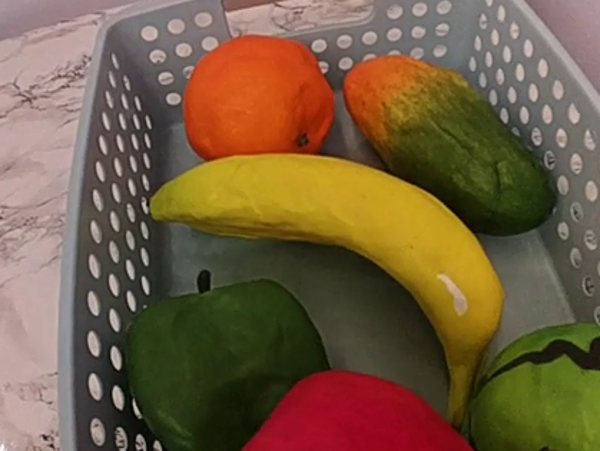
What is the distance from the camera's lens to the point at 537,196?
198 millimetres

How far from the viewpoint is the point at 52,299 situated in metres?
0.241

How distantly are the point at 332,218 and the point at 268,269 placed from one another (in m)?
0.071

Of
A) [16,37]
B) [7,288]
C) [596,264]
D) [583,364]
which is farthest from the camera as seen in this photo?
[16,37]

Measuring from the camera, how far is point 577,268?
7.89 inches

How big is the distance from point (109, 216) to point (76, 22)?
0.298 meters

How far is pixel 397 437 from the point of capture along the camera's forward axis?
0.085 metres

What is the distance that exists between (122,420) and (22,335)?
11.8cm

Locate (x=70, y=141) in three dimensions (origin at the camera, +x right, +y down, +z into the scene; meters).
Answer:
(-0.153, -0.058, 0.305)

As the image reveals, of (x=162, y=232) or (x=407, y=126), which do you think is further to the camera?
(x=162, y=232)

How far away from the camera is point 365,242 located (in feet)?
0.561

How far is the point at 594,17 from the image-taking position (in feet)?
0.971

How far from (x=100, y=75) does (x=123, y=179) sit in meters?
0.050

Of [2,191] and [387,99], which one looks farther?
[2,191]

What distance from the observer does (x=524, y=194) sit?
0.641 feet

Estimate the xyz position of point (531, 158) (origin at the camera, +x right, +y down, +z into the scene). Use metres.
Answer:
(0.102, -0.030, 0.200)

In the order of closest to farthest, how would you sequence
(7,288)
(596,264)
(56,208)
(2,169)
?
(596,264) → (7,288) → (56,208) → (2,169)

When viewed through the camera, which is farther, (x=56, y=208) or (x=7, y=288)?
(x=56, y=208)

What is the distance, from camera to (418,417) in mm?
93

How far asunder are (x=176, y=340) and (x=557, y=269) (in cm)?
17.7

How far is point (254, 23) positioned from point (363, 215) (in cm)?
24.1

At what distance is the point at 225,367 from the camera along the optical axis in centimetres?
14.4

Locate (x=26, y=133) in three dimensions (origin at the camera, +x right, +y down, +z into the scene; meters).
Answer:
(-0.197, -0.068, 0.316)
